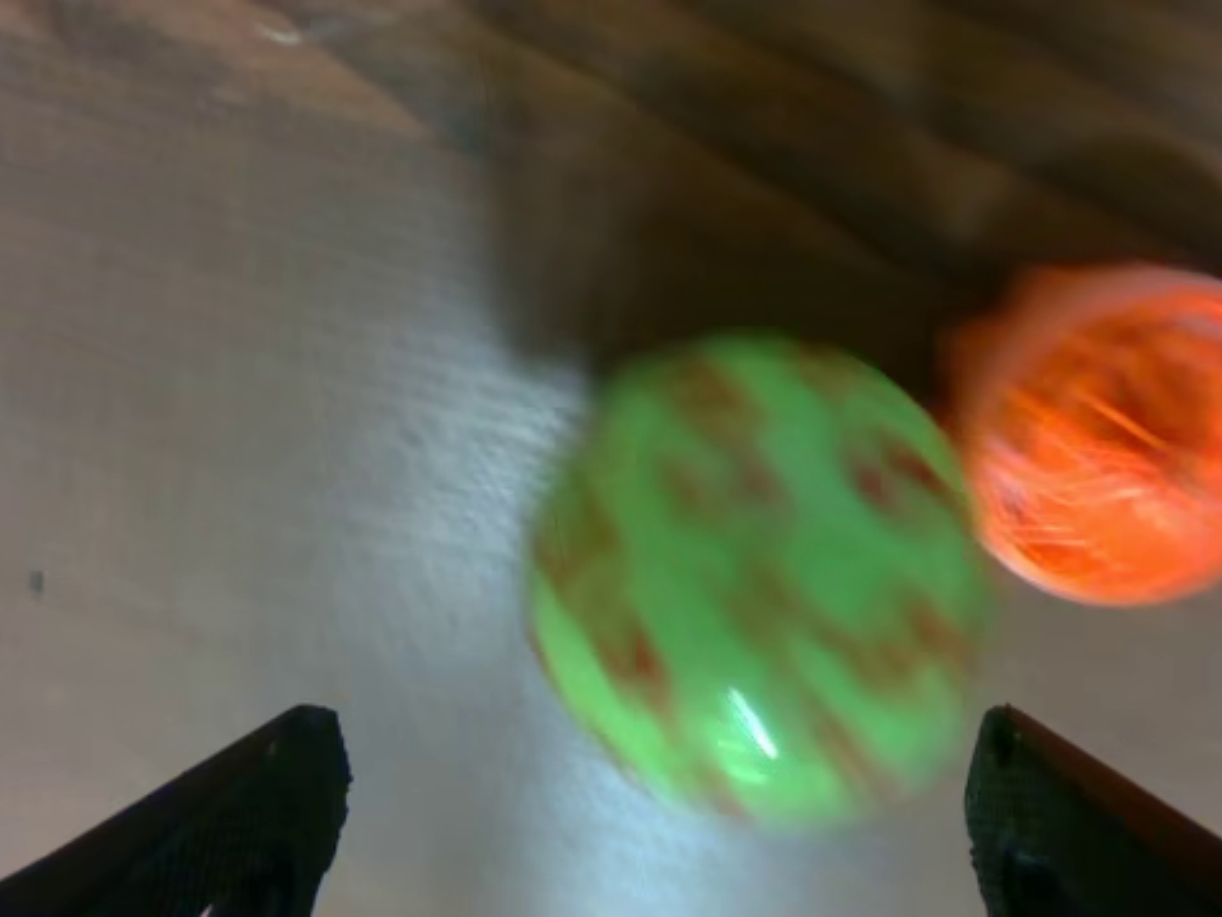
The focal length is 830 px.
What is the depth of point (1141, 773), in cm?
17.4
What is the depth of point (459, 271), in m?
0.136
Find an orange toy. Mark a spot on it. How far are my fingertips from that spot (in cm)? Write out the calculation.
Where the fingertips would meet: pixel (633, 752), depth ~ 9.5 cm
Orange toy: pixel (1141, 393), depth ~ 11.4 cm
Forward = object depth - fingertip depth = 11.4 - 9.5 = 1.9 cm
Right of the fingertips ~ 7.0 cm
Down from the fingertips ~ -4.3 cm
Straight-line distance = sqrt(forward**2 + right**2 + down**2) = sqrt(1.9**2 + 7.0**2 + (-4.3)**2) = 8.4 cm
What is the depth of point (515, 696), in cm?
17.0
